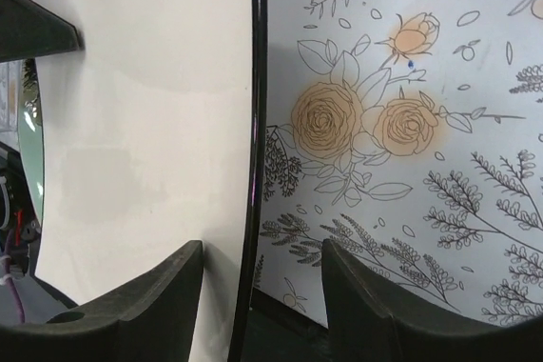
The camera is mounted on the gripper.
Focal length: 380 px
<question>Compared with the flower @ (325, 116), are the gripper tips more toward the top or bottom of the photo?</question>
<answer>bottom</answer>
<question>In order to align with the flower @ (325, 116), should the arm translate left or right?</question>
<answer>right</answer>
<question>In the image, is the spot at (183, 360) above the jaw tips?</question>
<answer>no</answer>
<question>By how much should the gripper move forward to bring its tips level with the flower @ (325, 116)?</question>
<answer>7.6 cm</answer>
